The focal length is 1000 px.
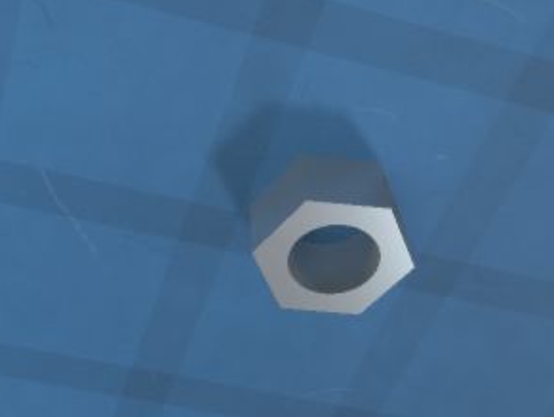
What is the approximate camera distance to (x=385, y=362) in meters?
0.218

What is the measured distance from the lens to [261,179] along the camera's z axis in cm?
18.5

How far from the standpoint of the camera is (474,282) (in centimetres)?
20.5

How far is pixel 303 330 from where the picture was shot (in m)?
0.211

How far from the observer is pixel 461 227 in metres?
0.195

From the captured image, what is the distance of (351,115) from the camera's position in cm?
17.7

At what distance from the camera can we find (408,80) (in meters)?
0.173

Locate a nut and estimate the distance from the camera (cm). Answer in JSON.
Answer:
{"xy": [337, 263], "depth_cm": 19.1}
